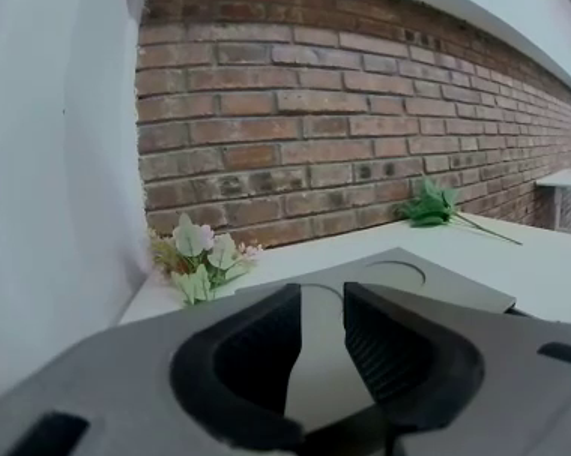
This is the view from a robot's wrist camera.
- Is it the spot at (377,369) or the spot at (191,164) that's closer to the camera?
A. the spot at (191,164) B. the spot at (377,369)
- B.
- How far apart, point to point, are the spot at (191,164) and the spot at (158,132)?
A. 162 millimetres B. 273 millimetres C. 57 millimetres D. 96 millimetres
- D.
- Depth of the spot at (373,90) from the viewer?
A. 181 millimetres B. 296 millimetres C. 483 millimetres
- C.
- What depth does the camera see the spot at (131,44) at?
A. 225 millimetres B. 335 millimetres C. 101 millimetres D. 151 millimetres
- B.
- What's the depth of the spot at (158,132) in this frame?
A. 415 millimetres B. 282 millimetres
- A.
